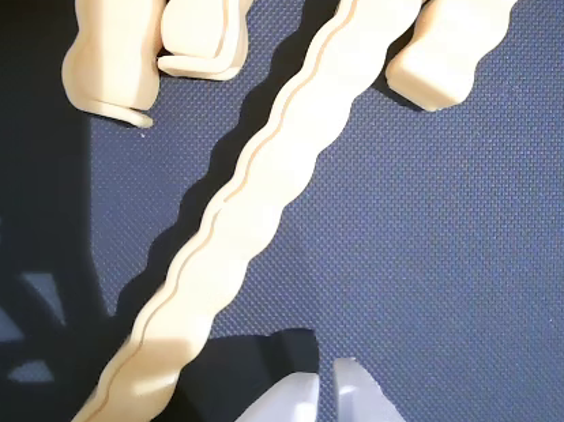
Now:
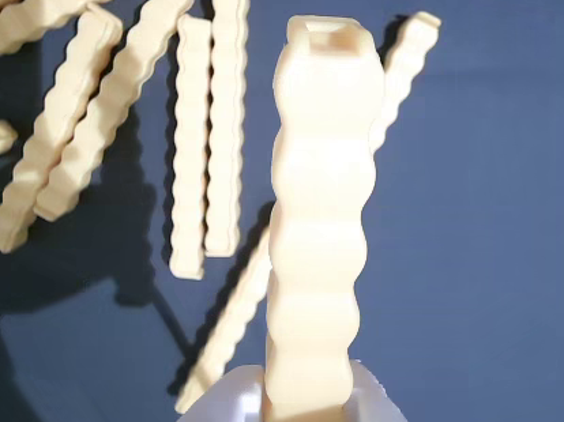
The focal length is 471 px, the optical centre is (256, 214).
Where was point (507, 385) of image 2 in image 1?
out of view
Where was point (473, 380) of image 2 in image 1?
out of view
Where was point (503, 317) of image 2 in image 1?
out of view
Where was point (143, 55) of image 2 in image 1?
out of view
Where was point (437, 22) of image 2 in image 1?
out of view
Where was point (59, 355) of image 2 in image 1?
out of view
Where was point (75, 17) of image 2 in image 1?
out of view
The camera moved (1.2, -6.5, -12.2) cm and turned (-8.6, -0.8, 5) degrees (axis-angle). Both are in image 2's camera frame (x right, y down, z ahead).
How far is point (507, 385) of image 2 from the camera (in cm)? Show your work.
In image 1: out of view, so can't triangulate
Depth by eye ≈ 21.4 cm
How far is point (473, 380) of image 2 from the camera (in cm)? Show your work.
In image 1: out of view, so can't triangulate
Depth by eye ≈ 21.4 cm
